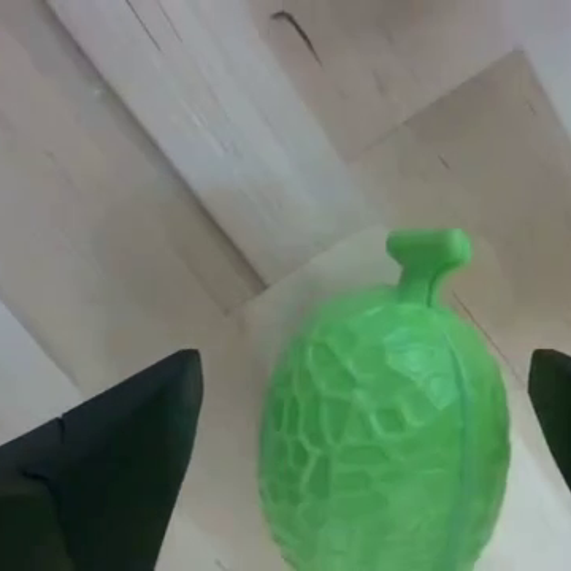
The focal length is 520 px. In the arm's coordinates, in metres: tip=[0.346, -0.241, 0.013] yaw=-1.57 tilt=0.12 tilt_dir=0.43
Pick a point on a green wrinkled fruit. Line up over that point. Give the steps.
Green wrinkled fruit: at (386, 451)
Where the gripper would land: (383, 371)
Error right in the picture ≈ -0.001 m
Error up in the picture ≈ -0.002 m
Picture right, in the arm's axes = (cos(yaw), sin(yaw)) = (cos(-1.57), sin(-1.57)) = (0.001, -1.000)
Picture up, in the arm's axes = (-sin(yaw), cos(yaw)) = (1.000, 0.001)
Move = error right × picture right + error up × picture up = -0.001 × (0.001, -1.000) + (-0.002) × (1.000, 0.001) = (-0.002, 0.001) m
Goal = tip + move = (0.346, -0.241) + (-0.002, 0.001) = (0.344, -0.240) m
Length of the move = √((-0.002)² + 0.001²) = 0.002 m
Lined up before moving (within 0.02 m)? 0.002 < 0.02, so yes
